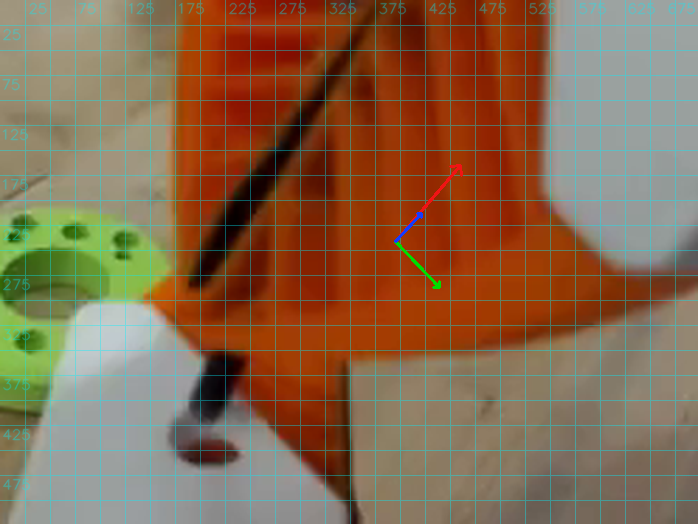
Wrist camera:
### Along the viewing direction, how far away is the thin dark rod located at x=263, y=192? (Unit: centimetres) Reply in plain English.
Estimated at 13.4 centimetres.

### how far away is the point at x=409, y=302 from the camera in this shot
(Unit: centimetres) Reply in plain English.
I'd say 11.4 centimetres.

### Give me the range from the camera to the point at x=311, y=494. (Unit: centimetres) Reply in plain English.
The depth is 15.3 centimetres.

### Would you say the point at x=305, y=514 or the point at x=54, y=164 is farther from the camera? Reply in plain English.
The point at x=54, y=164 is the farther one.

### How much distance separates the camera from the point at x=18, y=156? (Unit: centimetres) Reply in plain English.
Roughly 44.8 centimetres from the viewpoint.

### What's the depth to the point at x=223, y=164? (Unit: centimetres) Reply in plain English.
14.6 centimetres from the camera.

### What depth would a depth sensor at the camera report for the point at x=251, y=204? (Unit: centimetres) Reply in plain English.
Depth: 13.5 centimetres.

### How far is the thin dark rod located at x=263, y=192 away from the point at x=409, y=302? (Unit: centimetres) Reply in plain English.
approx 3.0 centimetres

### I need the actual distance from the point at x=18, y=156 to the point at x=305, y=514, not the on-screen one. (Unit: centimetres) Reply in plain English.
Looks like 33.9 centimetres.

